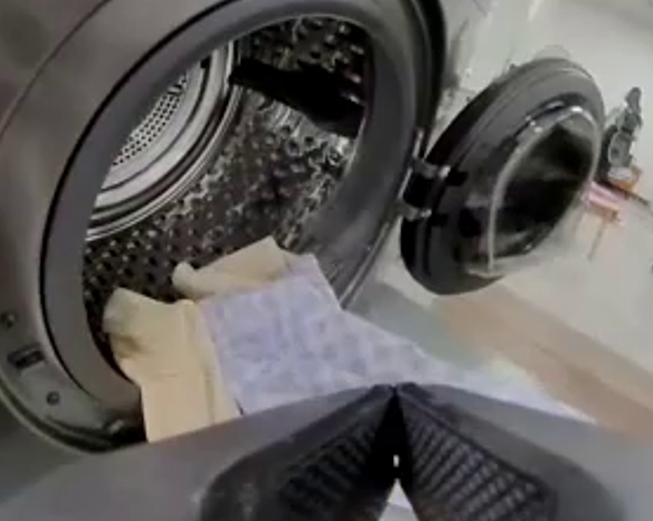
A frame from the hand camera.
> Work out how far pixel 352,307 is from the camera's viewpoint. Round it.
22 in.
> Range to the drum near 210,161? Round it.
26 in.
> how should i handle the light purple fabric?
pinch a loose fold of it and pull gently so it doesn't snag or tear.
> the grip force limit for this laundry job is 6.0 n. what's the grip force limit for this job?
the grip force limit is 6.0 n.
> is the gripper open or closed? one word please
closed
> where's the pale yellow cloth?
it's hanging over the bottom edge of the washing machine's opening, next to the light purple cloth.
